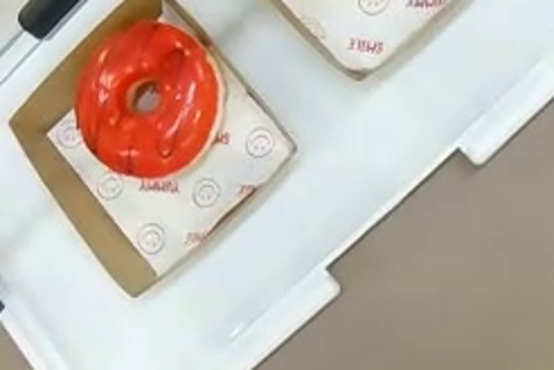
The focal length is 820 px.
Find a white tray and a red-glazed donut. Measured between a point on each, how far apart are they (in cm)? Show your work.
White tray: pixel (165, 353), depth ≈ 47.6 cm
Red-glazed donut: pixel (149, 91), depth ≈ 47.7 cm
Gap in the image plane ≈ 15.6 cm
Depth gap = 47.7 - 47.6 = 0.1 cm
Distance = √(gap in the image plane² + depth gap²) = √(15.6² + 0.1²) = 15.6 cm
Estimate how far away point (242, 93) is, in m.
0.477
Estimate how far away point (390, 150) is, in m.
0.455
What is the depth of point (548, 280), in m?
0.434
